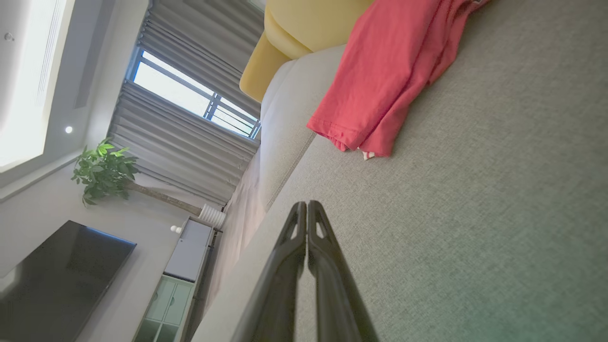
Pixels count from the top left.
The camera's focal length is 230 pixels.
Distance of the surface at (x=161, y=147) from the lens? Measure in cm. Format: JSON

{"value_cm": 360}

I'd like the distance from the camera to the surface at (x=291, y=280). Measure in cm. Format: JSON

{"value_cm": 7}

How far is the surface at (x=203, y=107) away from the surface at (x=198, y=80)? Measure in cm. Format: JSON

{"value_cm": 40}

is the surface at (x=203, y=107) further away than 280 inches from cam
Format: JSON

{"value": false}

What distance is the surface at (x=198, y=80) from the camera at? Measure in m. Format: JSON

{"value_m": 3.26}

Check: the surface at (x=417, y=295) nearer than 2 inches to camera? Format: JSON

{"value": false}

